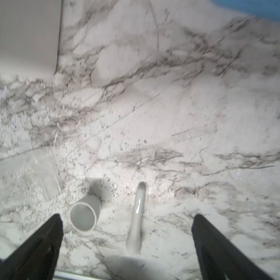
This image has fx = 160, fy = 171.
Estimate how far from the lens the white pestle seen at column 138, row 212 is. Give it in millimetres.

About 239 mm.

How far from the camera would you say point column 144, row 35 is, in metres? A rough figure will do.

About 0.21 m.

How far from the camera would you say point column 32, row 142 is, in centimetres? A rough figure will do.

About 26 cm.

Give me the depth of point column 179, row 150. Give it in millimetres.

About 226 mm.

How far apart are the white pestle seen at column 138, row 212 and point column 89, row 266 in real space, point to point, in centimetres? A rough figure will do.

About 15 cm.

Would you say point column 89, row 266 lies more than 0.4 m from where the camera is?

Nope.

